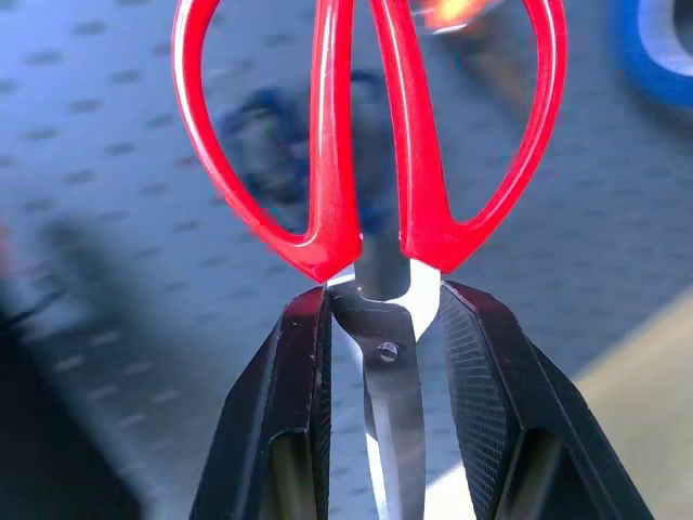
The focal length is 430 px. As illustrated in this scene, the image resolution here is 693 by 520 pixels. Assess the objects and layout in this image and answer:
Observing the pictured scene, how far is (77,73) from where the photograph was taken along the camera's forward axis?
0.22m

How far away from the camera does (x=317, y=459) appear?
6.4 centimetres

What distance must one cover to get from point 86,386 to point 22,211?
0.11 metres

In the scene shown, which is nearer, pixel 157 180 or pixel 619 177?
pixel 157 180

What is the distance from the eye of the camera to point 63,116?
0.22 meters

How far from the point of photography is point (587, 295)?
0.33 meters

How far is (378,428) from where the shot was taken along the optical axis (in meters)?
0.10

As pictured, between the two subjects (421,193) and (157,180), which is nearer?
(421,193)

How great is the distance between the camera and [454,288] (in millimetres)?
92

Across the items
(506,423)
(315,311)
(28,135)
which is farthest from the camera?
(28,135)

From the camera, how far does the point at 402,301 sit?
98mm

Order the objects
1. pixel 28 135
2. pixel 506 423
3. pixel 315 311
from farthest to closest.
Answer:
pixel 28 135, pixel 315 311, pixel 506 423

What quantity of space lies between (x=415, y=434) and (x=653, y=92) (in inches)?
10.70

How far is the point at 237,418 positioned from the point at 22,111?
9.39 inches

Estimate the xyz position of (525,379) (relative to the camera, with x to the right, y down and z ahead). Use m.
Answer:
(0.029, 0.019, 0.067)

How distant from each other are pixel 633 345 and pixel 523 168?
283 millimetres

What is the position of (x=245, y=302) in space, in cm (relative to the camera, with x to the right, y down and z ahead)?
(-6.3, 2.7, 27.3)

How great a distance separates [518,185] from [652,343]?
28.2 centimetres

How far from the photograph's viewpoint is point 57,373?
25.8 cm

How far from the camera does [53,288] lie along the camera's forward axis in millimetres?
244

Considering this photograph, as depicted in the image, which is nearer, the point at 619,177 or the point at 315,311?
the point at 315,311

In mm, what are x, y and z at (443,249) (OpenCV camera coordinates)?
(22, -2, 94)
